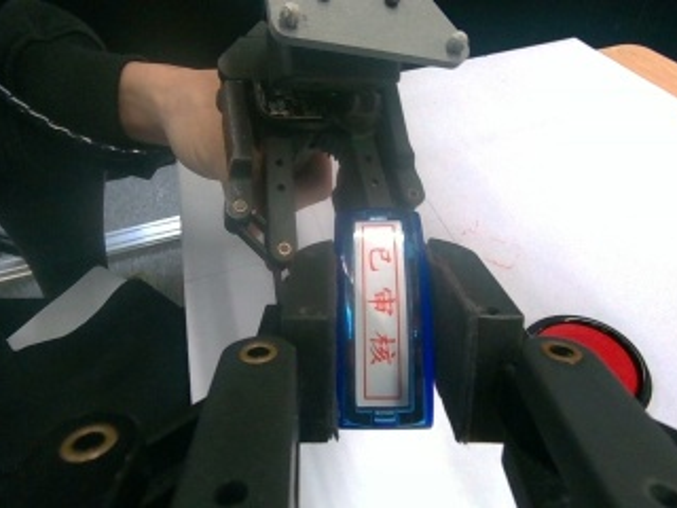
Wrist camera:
The depth of the blue stamp at [381, 318] is 88 millimetres.
The depth of the spot at pixel [409, 89] is 503 millimetres.
The depth of the spot at pixel [400, 24] is 140 millimetres.
The depth of the spot at pixel [561, 255] is 327 millimetres.
The depth of the spot at pixel [515, 96] is 480 millimetres.
The depth of the spot at pixel [87, 252] is 446 millimetres.
The spot at pixel [394, 136] appears at a camera distance of 186 millimetres.
